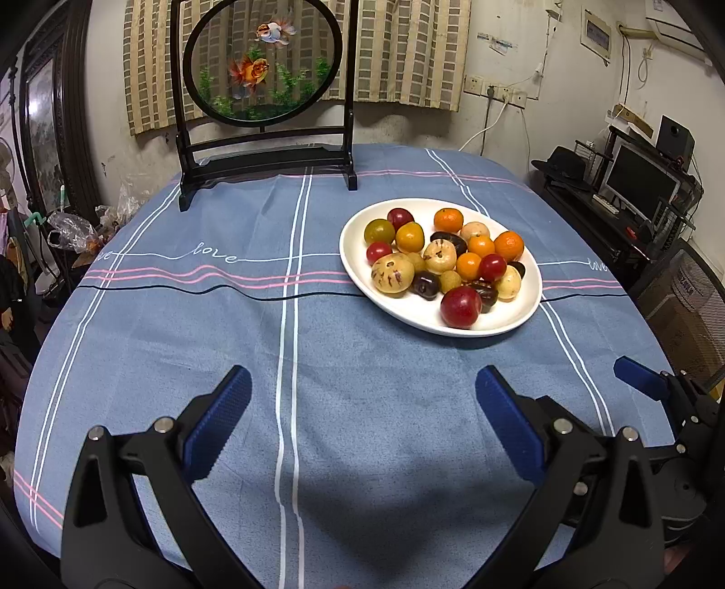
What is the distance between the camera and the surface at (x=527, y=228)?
Somewhere near 16.4 in.
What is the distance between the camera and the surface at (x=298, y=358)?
Somewhere near 9.6 in.
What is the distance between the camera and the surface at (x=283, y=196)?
Somewhere near 18.2 in.
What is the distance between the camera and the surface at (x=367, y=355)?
Somewhere near 9.9 in.
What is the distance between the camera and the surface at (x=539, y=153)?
Somewhere near 43.8 in.
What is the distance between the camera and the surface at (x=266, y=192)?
Somewhere near 18.6 in.
